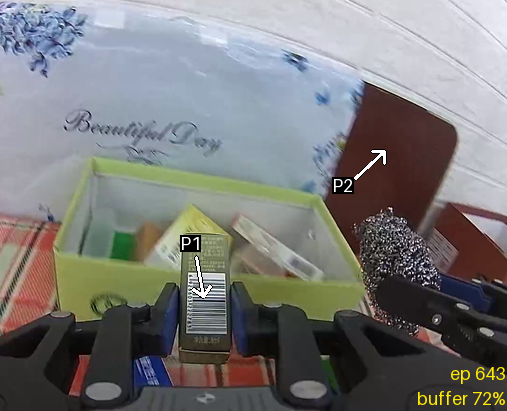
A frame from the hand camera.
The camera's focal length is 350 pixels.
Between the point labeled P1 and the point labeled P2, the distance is 38.7cm.
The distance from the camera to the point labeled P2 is 44.8cm.
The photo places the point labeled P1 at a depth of 13.5cm.
